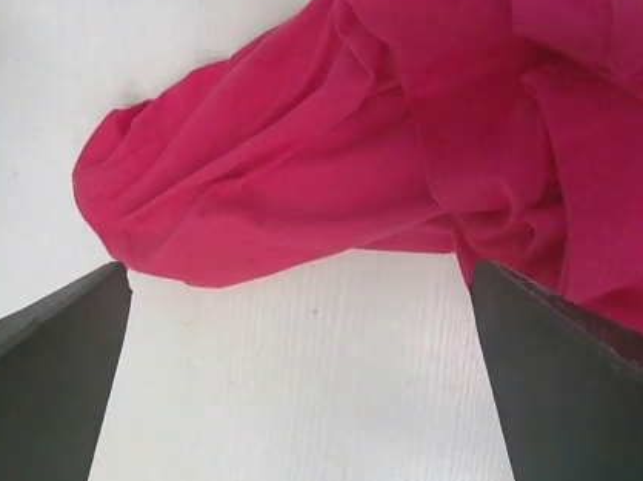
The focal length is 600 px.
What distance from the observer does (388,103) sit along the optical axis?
28.1cm

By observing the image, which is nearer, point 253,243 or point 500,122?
point 500,122

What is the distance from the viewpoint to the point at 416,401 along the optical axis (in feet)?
1.109

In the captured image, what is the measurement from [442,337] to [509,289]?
0.653ft

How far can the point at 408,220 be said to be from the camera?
0.288 m

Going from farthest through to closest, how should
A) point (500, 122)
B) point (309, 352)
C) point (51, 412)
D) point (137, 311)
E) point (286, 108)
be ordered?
point (137, 311) > point (309, 352) > point (286, 108) > point (500, 122) > point (51, 412)

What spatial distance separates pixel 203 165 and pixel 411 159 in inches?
4.64

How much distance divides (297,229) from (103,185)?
13.5cm

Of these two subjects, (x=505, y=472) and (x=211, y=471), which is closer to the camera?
(x=505, y=472)

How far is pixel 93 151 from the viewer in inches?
14.50

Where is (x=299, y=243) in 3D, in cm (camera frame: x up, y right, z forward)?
(-0.1, -1.2, 32.3)

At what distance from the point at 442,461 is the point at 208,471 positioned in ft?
0.549

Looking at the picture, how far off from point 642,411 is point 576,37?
173 mm

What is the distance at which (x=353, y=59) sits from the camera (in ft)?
0.889

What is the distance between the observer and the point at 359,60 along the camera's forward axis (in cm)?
26.7

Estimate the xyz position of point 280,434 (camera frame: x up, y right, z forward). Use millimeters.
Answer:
(-121, -26, 383)

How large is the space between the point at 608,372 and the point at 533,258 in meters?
0.185

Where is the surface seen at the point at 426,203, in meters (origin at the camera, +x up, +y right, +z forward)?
(0.017, 0.049, 0.281)

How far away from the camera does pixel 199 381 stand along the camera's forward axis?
1.318 ft

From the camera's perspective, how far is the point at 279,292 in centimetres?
35.9

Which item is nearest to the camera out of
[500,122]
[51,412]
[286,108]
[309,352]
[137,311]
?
[51,412]

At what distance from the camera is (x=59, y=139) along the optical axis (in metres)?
0.405

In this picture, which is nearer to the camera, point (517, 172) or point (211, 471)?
point (517, 172)
